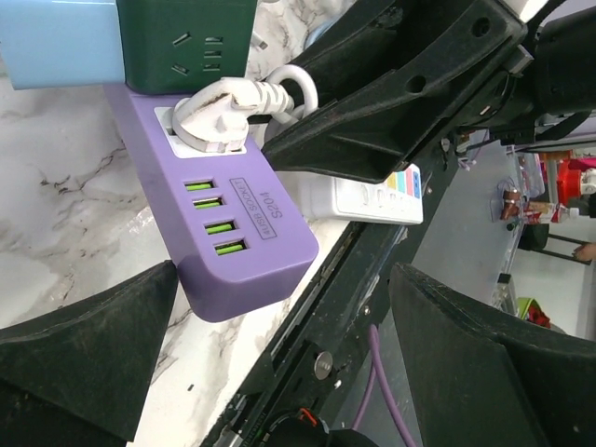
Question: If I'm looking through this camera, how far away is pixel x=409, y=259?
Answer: around 0.548 m

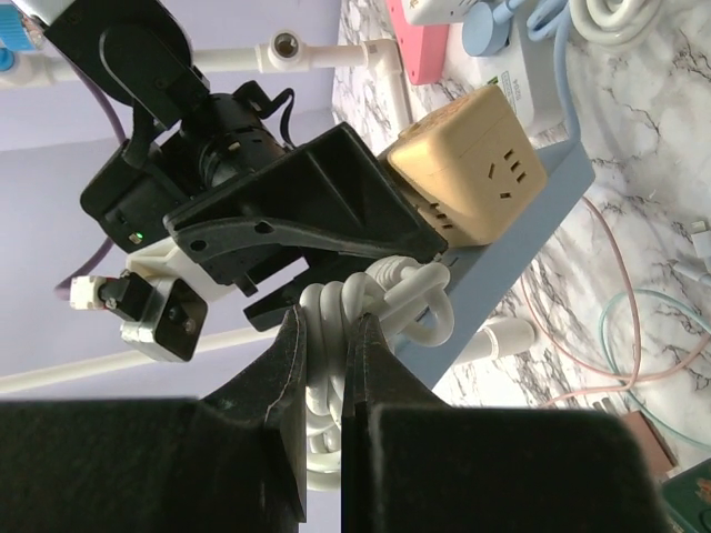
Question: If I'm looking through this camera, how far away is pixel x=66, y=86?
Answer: around 0.756 m

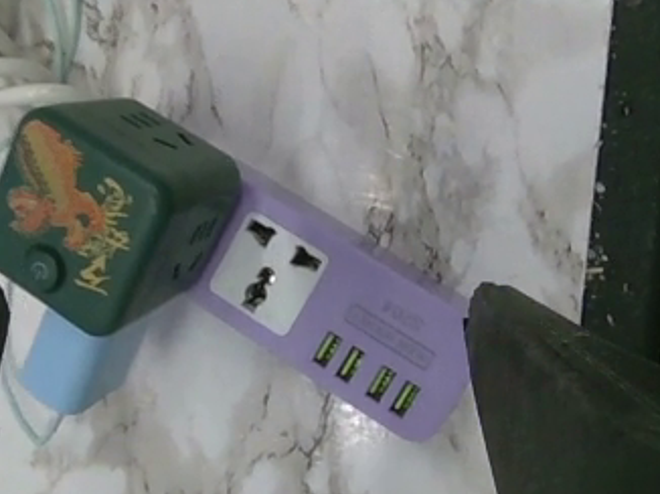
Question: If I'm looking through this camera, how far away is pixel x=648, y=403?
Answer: around 0.093 m

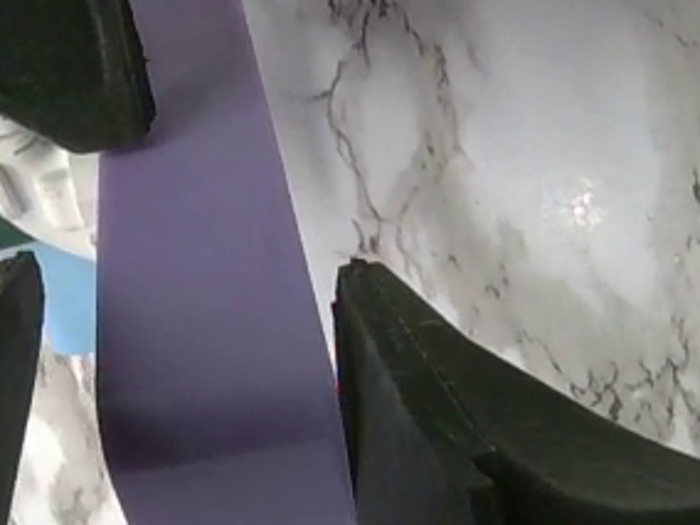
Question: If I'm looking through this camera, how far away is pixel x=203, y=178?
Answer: around 0.149 m

